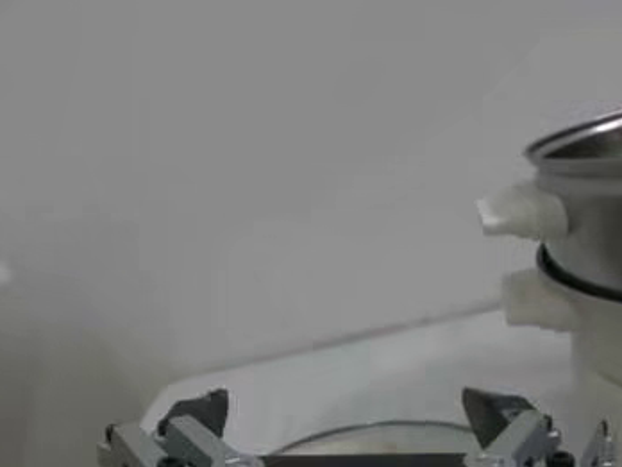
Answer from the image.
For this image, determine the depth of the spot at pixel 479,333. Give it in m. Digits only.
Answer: 0.656
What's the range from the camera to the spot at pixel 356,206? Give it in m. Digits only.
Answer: 0.706
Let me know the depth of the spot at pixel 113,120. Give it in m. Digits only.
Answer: 0.702
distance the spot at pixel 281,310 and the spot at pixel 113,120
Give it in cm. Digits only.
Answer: 30.4
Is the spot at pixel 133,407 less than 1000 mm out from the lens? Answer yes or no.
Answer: yes
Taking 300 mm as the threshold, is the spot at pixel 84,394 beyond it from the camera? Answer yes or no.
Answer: yes
